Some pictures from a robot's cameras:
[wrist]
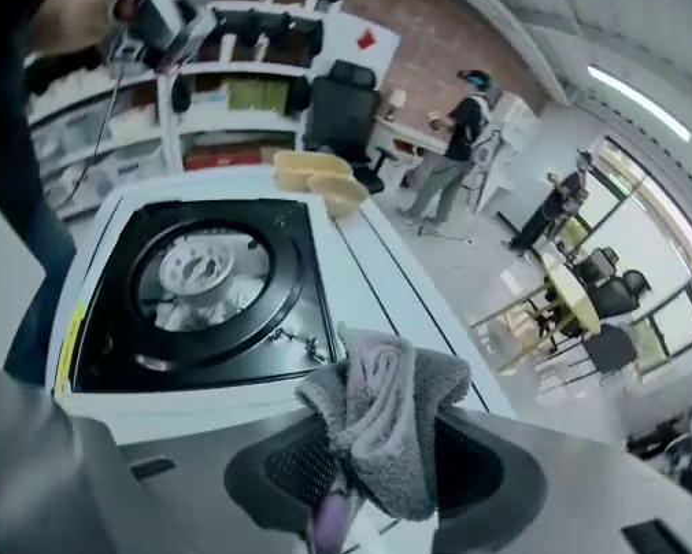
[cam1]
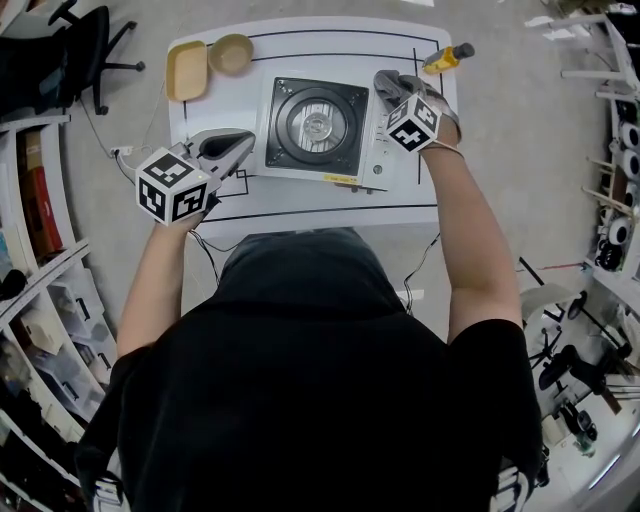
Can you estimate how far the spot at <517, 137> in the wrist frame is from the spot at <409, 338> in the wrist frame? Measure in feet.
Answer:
14.0 feet
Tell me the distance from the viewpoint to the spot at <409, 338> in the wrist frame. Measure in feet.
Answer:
0.9 feet
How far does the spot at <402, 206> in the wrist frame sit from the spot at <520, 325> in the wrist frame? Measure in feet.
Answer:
6.0 feet
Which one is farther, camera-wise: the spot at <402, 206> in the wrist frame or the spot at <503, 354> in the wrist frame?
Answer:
The spot at <402, 206> in the wrist frame
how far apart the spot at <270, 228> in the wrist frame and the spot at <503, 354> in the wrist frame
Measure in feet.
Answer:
6.1 feet
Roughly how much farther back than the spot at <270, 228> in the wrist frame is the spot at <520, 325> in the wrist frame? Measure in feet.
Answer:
3.2 feet
